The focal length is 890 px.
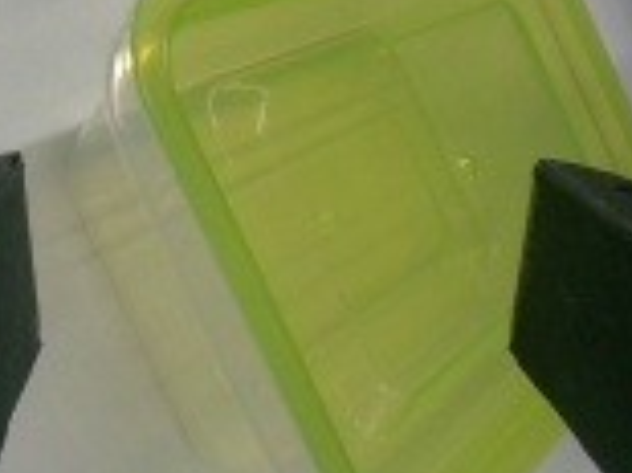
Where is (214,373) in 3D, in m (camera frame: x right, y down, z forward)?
(-0.022, 0.029, 0.187)

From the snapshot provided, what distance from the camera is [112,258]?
17.7cm

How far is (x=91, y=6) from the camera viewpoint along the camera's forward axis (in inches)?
7.51

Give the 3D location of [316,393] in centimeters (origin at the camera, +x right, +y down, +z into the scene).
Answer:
(0.0, 2.5, 14.0)

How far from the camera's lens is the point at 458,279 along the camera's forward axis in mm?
253

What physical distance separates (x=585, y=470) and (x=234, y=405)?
0.133m

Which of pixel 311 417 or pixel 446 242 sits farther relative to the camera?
pixel 446 242

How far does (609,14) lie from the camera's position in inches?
14.69

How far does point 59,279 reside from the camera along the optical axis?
6.59 inches

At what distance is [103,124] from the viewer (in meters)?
0.184

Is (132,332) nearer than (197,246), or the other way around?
(197,246)

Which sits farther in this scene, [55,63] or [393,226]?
[393,226]

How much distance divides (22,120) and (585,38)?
0.477ft

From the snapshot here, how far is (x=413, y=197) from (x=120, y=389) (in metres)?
0.108

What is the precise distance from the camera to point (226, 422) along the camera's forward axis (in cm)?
18.6

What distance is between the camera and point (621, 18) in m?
0.380

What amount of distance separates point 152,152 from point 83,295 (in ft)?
0.159

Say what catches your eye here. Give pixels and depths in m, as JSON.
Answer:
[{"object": "container", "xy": [377, 226], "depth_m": 0.235}]
